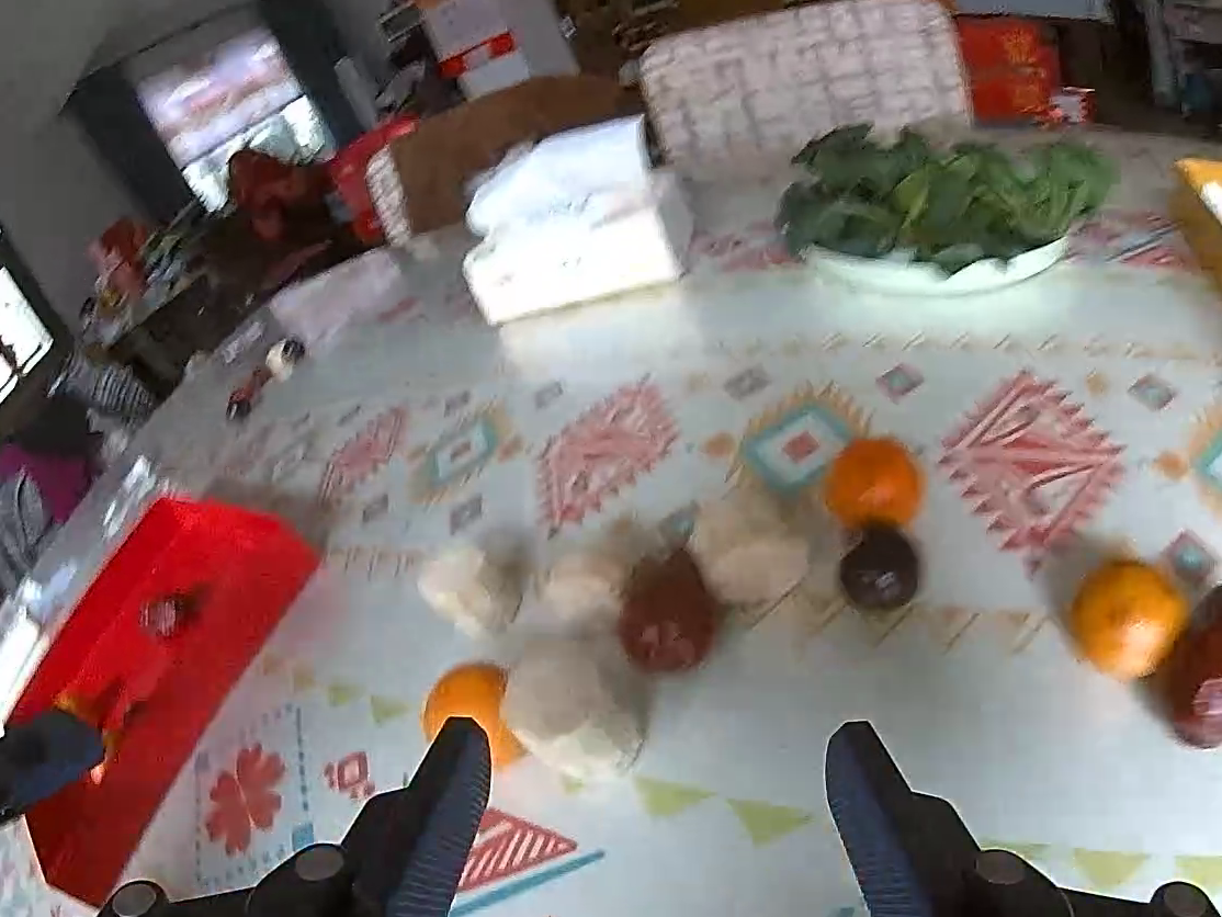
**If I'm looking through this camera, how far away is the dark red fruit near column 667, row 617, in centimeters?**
19.2 centimeters

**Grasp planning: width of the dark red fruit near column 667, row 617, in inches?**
1.2 inches

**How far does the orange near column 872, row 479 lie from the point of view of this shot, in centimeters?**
20.1 centimeters

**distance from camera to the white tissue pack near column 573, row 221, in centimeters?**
38.0 centimeters

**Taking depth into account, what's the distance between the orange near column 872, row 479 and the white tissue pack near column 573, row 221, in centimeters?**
28.3 centimeters

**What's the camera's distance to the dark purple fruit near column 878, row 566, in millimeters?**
186 millimeters

